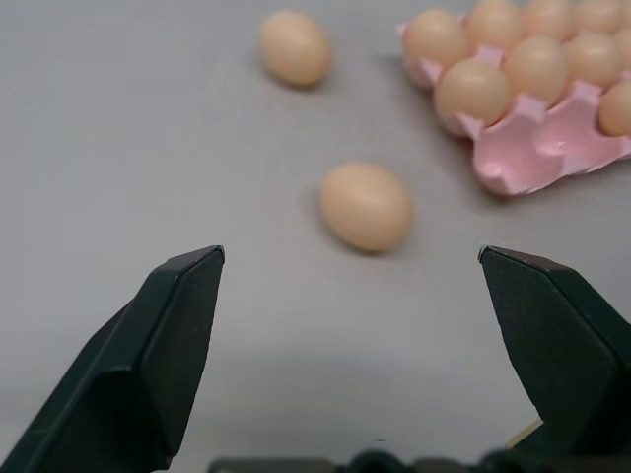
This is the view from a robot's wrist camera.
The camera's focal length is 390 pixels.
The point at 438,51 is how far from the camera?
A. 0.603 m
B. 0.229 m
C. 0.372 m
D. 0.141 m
B.
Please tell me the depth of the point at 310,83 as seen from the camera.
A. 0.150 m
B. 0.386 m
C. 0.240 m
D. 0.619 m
C.
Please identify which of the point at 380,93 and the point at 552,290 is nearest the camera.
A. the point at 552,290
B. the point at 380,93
A.
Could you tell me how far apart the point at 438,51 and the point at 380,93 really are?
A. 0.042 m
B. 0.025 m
A.
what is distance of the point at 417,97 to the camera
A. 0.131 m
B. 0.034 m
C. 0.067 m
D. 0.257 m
D.
